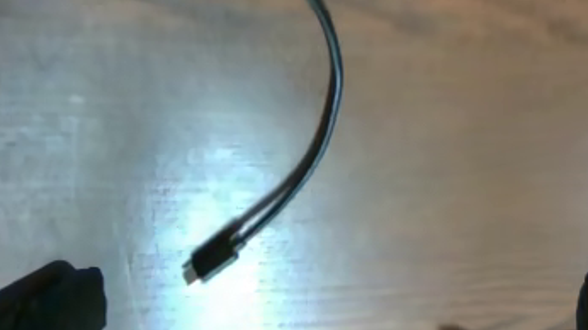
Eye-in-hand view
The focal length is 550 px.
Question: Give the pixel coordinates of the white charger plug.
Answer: Not in this picture

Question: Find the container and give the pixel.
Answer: Not in the image

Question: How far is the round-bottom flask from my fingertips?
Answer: Not in view

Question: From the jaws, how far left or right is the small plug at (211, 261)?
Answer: Left 6.3cm

